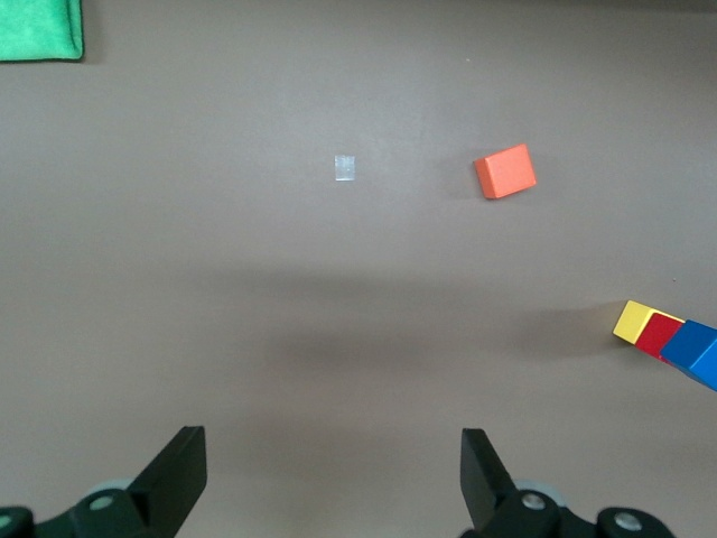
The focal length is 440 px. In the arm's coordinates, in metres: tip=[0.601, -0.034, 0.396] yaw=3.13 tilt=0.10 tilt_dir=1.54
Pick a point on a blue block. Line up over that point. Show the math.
Blue block: at (690, 350)
Spot straight below the gripper: (354, 262)
Error right in the image ≈ 0.346 m
Error up in the image ≈ -0.074 m
Image right, in the arm's axes = (cos(yaw), sin(yaw)) = (cos(3.13), sin(3.13)) = (-1.000, 0.012)
Image up, in the arm's axes = (-sin(yaw), cos(yaw)) = (-0.012, -1.000)
Move = error right · image right + error up · image up = 0.346 · (-1.000, 0.012) + (-0.074) · (-0.012, -1.000) = (-0.345, 0.078) m
Target = tip + move = (0.601, -0.034) + (-0.345, 0.078) = (0.256, 0.044) m
Distance to move = √((-0.345)² + 0.078²) = 0.354 m
Lined up before the move (within 0.02 m)? 0.354 ≥ 0.02, so no
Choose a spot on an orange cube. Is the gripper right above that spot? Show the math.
Orange cube: at (506, 173)
Spot straight below the gripper: (354, 262)
Error right in the image ≈ 0.177 m
Error up in the image ≈ 0.108 m
Image right, in the arm's axes = (cos(yaw), sin(yaw)) = (cos(3.13), sin(3.13)) = (-1.000, 0.012)
Image up, in the arm's axes = (-sin(yaw), cos(yaw)) = (-0.012, -1.000)
Move = error right · image right + error up · image up = 0.177 · (-1.000, 0.012) + 0.108 · (-0.012, -1.000) = (-0.178, -0.106) m
Target = tip + move = (0.601, -0.034) + (-0.178, -0.106) = (0.423, -0.140) m
Distance to move = √((-0.178)² + (-0.106)²) = 0.207 m
Lined up (within 0.02 m)? 0.207 ≥ 0.02, so no
